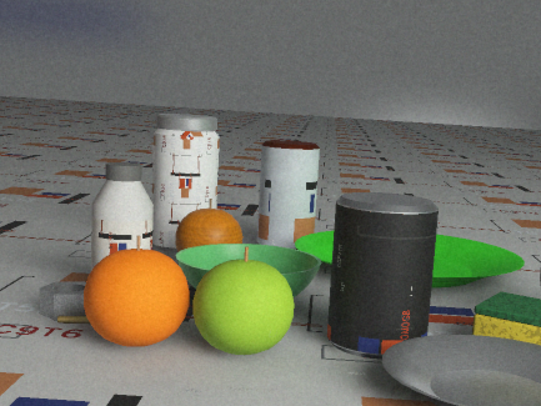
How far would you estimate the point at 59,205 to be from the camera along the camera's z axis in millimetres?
1153

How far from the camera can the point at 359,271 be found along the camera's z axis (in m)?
0.56

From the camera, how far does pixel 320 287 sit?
0.76 metres

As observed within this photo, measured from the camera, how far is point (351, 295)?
56.4 cm

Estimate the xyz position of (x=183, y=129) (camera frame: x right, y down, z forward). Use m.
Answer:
(-0.092, -0.077, 0.860)

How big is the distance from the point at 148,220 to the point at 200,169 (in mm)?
185

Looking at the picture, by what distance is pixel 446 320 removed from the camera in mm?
671

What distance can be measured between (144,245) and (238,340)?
187 millimetres

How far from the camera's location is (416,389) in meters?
0.46

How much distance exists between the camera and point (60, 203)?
46.29 inches

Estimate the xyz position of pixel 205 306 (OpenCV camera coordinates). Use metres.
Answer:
(-0.043, 0.069, 0.540)

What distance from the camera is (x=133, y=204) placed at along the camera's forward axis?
681 millimetres

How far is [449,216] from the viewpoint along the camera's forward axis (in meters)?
1.25

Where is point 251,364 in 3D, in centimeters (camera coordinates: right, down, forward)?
(-1.3, 10.9, 54.4)
